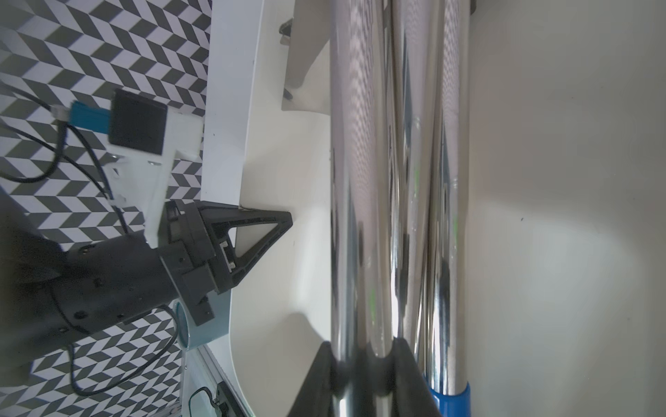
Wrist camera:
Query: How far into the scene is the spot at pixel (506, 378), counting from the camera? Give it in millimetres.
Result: ~147 millimetres.
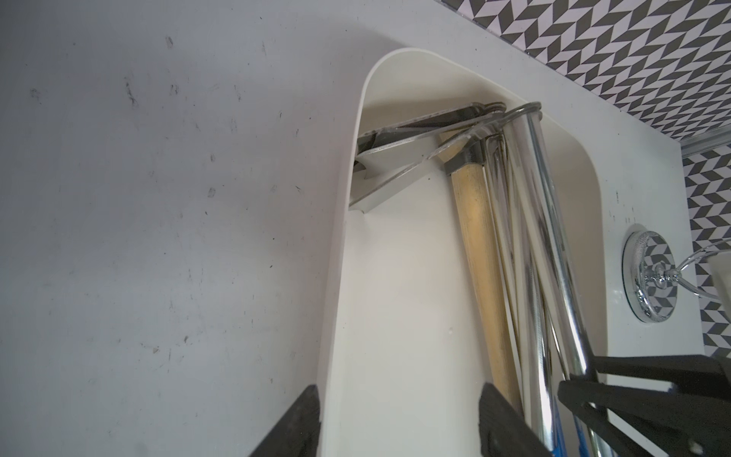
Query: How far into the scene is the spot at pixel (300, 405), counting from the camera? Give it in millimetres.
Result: ~79 millimetres.
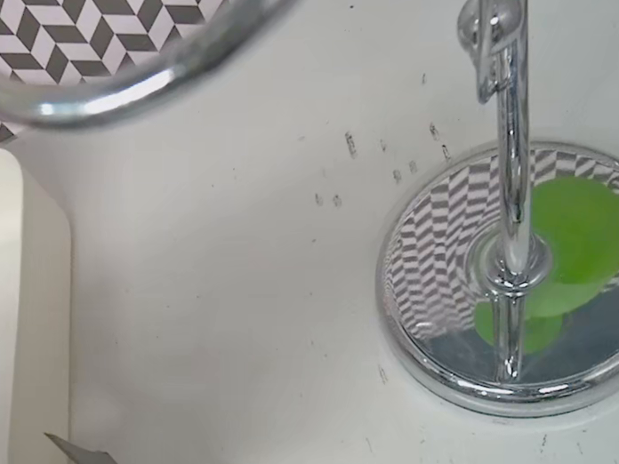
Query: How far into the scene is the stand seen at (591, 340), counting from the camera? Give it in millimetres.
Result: ~330 millimetres.
